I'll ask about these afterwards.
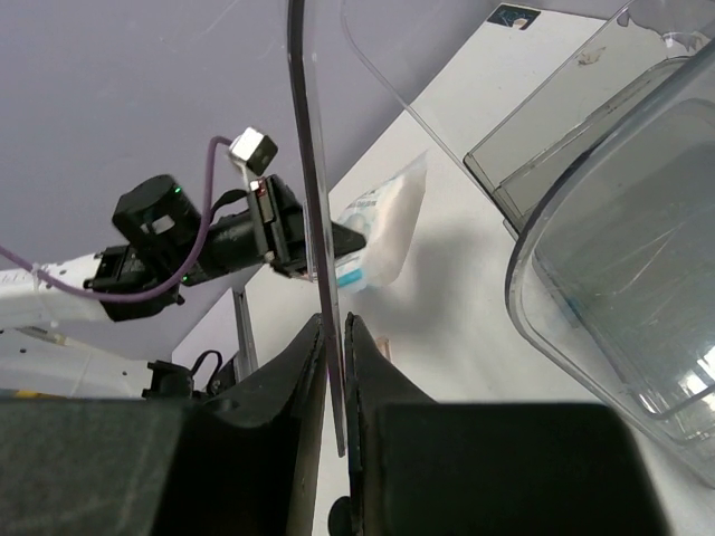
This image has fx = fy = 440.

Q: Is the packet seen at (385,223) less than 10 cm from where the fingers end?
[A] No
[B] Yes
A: [A]
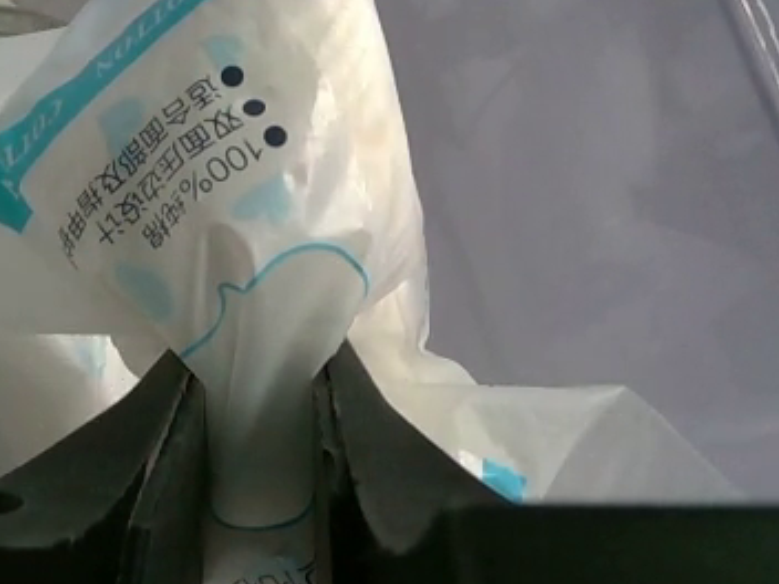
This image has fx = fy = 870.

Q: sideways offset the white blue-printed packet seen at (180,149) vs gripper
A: Left: 1.1 cm
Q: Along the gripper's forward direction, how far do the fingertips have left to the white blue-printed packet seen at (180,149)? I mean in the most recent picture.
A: 0.6 cm
